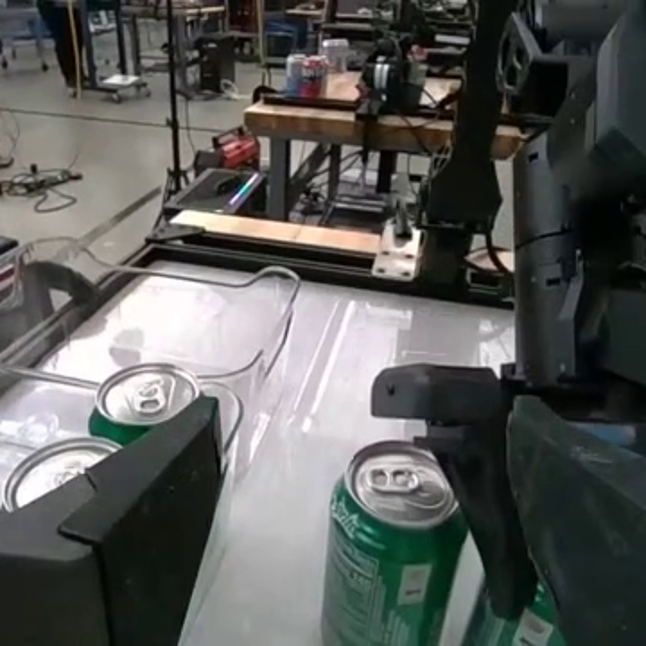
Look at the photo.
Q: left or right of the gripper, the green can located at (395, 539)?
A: right
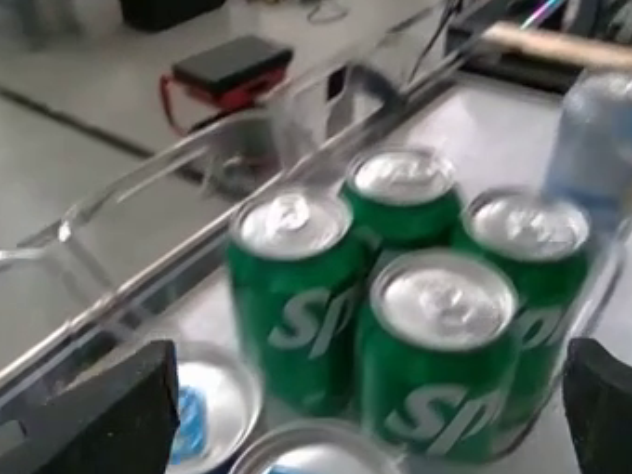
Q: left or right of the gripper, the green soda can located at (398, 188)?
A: right
